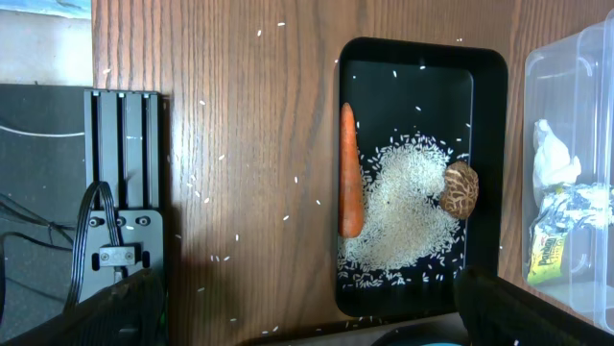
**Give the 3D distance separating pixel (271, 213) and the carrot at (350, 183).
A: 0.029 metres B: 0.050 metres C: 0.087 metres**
C: 0.087 metres

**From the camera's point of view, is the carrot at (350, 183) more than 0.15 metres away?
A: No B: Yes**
B: Yes

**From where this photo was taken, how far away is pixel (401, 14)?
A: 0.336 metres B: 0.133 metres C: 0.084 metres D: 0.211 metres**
A: 0.336 metres

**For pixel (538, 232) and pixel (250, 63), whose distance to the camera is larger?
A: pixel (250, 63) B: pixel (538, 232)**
B: pixel (538, 232)

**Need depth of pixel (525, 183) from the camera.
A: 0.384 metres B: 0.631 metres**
A: 0.384 metres

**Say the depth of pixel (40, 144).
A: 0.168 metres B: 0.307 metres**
B: 0.307 metres

